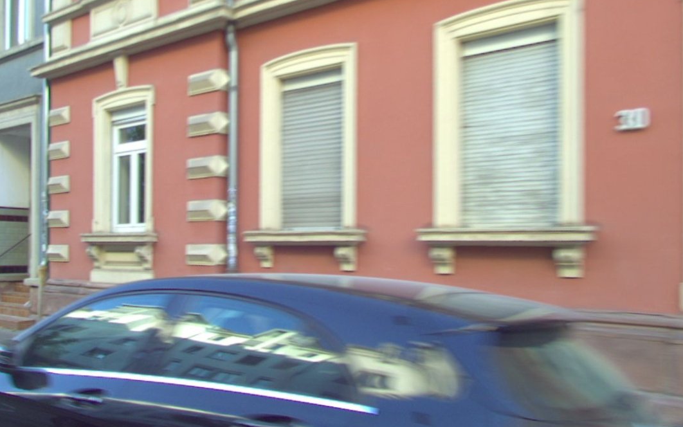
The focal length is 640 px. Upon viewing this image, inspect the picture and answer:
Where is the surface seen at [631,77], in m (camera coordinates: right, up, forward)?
(2.32, 1.07, 5.65)

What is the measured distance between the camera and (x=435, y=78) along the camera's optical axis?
6597 millimetres

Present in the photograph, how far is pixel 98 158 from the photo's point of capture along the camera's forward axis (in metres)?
9.17

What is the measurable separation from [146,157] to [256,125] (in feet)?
5.94

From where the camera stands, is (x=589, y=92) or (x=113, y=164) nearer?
(x=589, y=92)

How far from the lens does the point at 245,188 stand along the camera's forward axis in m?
7.86

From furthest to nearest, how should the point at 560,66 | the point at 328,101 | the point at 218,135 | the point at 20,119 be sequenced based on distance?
the point at 20,119
the point at 218,135
the point at 328,101
the point at 560,66

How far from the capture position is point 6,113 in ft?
35.6

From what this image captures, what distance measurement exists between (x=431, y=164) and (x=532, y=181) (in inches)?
37.1

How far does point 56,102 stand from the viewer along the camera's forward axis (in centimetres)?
975

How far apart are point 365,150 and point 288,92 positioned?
1418 mm

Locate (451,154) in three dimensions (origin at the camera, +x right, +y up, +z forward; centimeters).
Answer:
(104, 56, 649)

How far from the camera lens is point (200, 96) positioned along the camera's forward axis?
8064 mm

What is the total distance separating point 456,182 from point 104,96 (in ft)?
18.1

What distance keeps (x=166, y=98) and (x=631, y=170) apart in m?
5.58

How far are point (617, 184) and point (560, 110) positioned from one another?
87cm

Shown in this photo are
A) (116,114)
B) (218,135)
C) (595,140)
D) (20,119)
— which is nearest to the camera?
(595,140)

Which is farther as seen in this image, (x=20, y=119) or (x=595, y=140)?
(x=20, y=119)

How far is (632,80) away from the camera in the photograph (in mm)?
5654

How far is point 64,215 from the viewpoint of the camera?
954 cm

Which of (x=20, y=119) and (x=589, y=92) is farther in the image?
(x=20, y=119)

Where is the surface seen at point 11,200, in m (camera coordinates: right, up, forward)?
(-6.36, 0.26, 11.64)

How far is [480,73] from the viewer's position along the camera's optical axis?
6.54 metres
